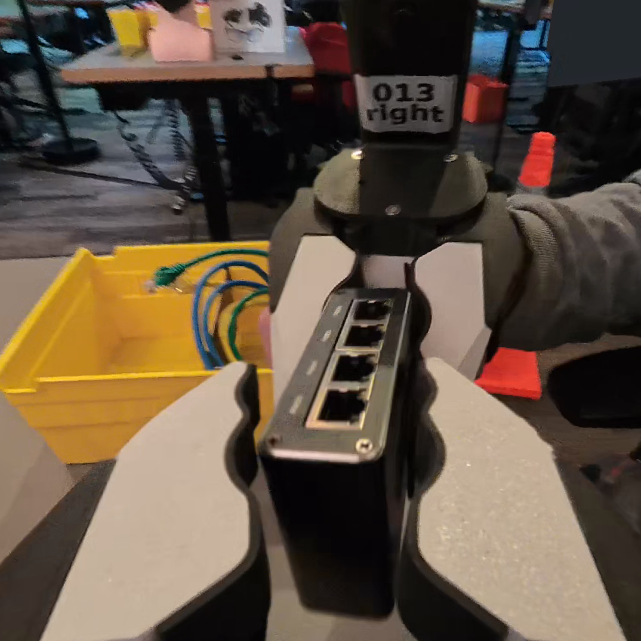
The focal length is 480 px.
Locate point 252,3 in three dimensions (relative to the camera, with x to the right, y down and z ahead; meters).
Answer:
(-0.215, -1.006, 1.796)

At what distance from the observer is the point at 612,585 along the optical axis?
2.40 inches

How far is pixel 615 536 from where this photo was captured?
69mm

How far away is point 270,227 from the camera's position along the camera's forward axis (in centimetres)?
262.9

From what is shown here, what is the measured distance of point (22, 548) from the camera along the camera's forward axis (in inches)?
2.75

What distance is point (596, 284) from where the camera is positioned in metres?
0.36

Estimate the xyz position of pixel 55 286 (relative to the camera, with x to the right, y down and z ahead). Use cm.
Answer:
(-23.5, -2.5, 45.0)

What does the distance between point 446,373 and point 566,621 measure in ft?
0.21

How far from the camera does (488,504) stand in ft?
0.25

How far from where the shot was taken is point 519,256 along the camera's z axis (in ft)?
0.60

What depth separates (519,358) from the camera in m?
1.57

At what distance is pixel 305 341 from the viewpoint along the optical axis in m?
0.17

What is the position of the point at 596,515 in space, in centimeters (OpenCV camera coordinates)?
(4.6, 3.2, 7.3)
